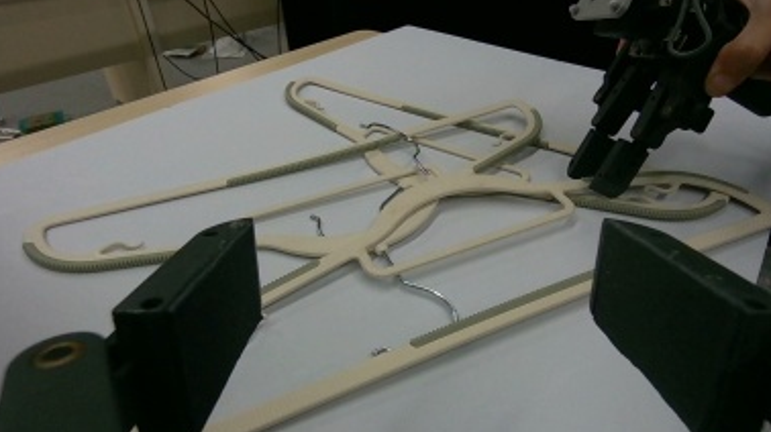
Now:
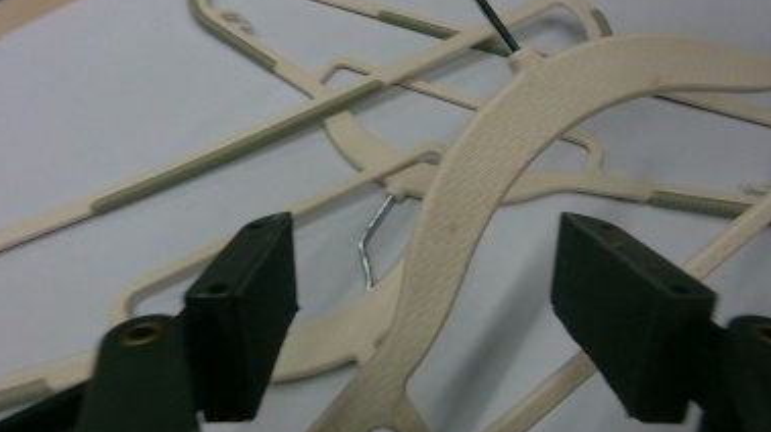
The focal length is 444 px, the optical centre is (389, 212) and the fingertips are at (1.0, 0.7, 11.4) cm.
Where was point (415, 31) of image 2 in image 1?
[421, 116]
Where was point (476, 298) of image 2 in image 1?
[432, 233]
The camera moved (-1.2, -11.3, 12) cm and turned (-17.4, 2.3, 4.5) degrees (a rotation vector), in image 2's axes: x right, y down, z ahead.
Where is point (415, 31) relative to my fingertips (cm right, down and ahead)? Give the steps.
In image 1: (421, 116)
Lens distortion: small
With the camera's turn undone = (421, 116) rotated by (17.4, -2.3, -4.5) degrees = (392, -42)
Disparity in y = -42 - 31 = -73 px
Pixels from centre = -42 - 212 = -254 px
Depth = (focal length × move down - pixels from centre × move ahead) / disparity = (444 × (-11.3) - (-254) × 12) / (-73) = (-5017.2 - (-3048)) / (-73) = -1969.2 / (-73) = 27.0 cm
Right of the camera = (x - centre x) × depth / focal length = (415 - 389) × 27.0 / 444 = 1.6 cm
Down from the camera = (y - centre y) × depth / focal length = (31 - 212) × 27.0 / 444 = -11.0 cm
Offset = (right, down, depth) - fingertips = (1.6, -11.0, 27.0) - (1.0, 0.7, 11.4) = (0.6, -11.7, 15.6) cm
Between the fingers? no
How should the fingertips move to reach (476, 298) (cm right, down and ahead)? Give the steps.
In image 1: (432, 233)
Lens distortion: small
With the camera's turn undone = (432, 233) rotated by (17.4, -2.3, -4.5) degrees = (411, 93)
Disparity in y = 93 - 298 = -205 px
Pixels from centre = 93 - 212 = -119 px
Depth = (focal length × move down - pixels from centre × move ahead) / disparity = (444 × (-11.3) - (-119) × 12) / (-205) = (-5017.2 - (-1428)) / (-205) = -3589.2 / (-205) = 17.5 cm
Right of the camera = (x - centre x) × depth / focal length = (476 - 389) × 17.5 / 444 = 3.4 cm
Down from the camera = (y - centre y) × depth / focal length = (298 - 212) × 17.5 / 444 = 3.4 cm
Offset = (right, down, depth) - fingertips = (3.4, 3.4, 17.5) - (1.0, 0.7, 11.4) = (2.4, 2.7, 6.1) cm
Between the fingers? no
